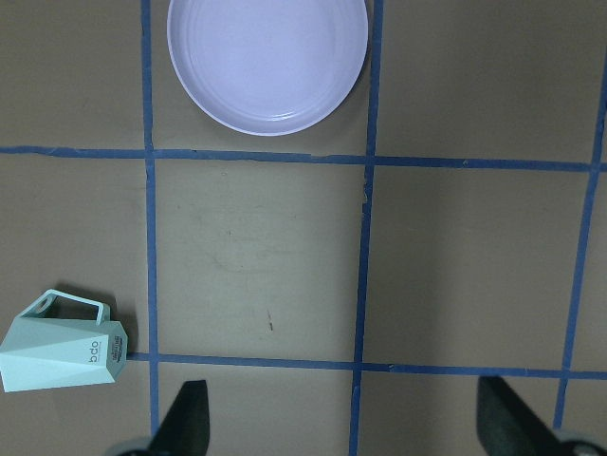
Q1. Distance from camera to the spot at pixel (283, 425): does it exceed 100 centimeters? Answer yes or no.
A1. No.

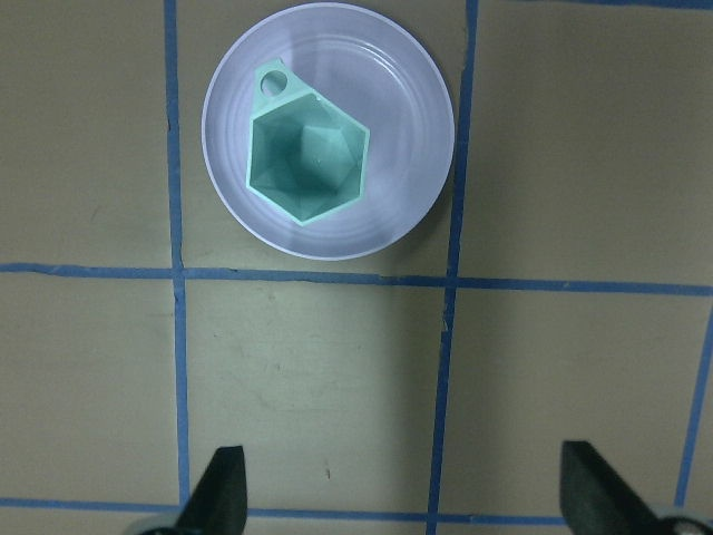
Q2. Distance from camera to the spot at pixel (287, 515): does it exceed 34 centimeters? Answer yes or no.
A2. Yes.

